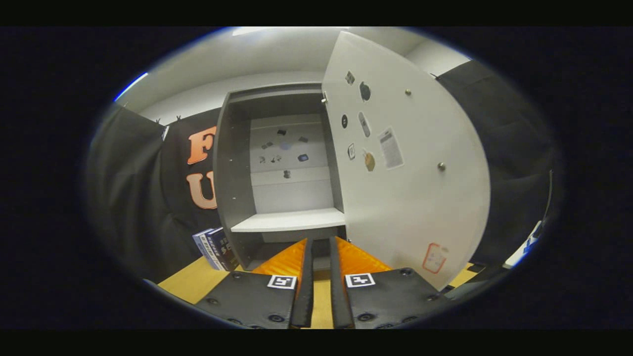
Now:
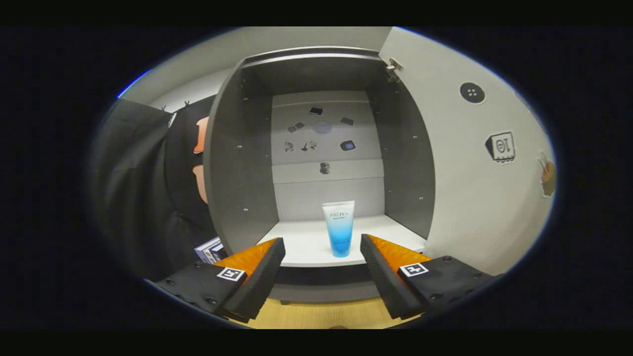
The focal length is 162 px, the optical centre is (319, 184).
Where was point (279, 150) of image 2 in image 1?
[255, 162]
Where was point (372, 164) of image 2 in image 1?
[321, 170]
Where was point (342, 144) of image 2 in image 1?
[299, 157]
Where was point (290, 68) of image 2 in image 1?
[262, 103]
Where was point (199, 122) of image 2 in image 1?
[191, 137]
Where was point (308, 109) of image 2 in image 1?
[276, 130]
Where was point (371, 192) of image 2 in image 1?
[322, 190]
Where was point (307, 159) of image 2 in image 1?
[275, 168]
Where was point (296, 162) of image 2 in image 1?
[267, 171]
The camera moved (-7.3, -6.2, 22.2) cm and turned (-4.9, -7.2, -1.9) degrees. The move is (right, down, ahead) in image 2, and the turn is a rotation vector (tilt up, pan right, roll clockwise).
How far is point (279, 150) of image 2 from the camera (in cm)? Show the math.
Match in image 1: (255, 162)
Lens distortion: too large to triangulate
Depth by eye ~ 56.0 cm
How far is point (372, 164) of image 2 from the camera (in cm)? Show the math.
Match in image 1: (321, 170)
Lens distortion: small
Without the rotation = (321, 170) rotated by (4.9, 7.2, 1.9) degrees = (342, 156)
Shift in x = 342 - 372 = -30 px
Pixels from centre = 342 - 319 = 23 px
Depth = (focal length * move right - pixels from centre * move ahead) / shift = (162 * (-7.3) - 23 * 22.2) / (-30) = (-1182.6 - 510.6) / (-30) = -1693.2 / (-30) = 56.4 cm
